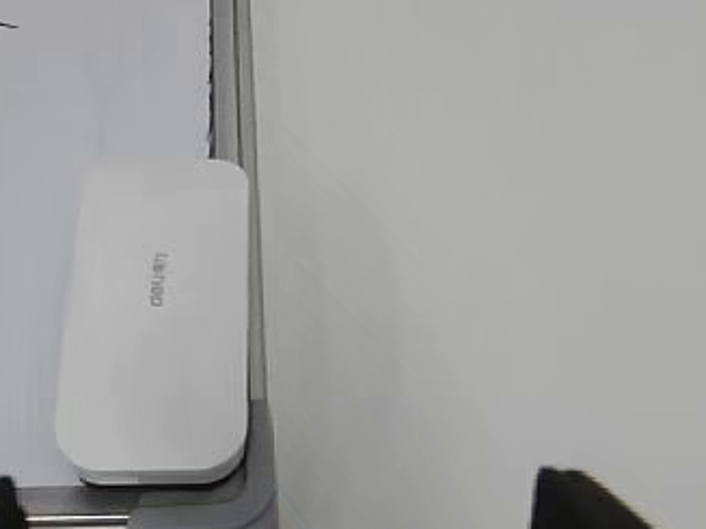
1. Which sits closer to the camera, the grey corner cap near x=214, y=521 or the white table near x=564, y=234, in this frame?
grey corner cap
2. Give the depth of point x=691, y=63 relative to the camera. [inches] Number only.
19
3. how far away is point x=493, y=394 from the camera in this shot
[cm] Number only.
37
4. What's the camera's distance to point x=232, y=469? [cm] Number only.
32
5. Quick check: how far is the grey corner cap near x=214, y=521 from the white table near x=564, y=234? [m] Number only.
0.19
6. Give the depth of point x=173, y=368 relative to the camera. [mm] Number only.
332
